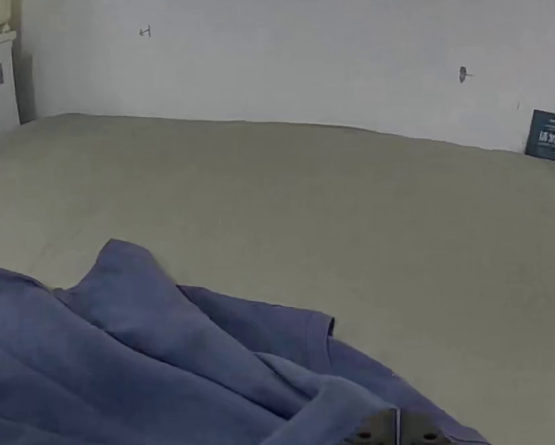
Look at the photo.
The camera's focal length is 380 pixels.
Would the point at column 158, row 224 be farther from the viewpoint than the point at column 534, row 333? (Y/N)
Y
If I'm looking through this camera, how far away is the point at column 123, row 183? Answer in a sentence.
The z-distance from the camera to the point at column 123, row 183 is 66.8 centimetres.
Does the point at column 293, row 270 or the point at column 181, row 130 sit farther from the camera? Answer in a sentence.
For the point at column 293, row 270 versus the point at column 181, row 130, the deeper object is the point at column 181, row 130.
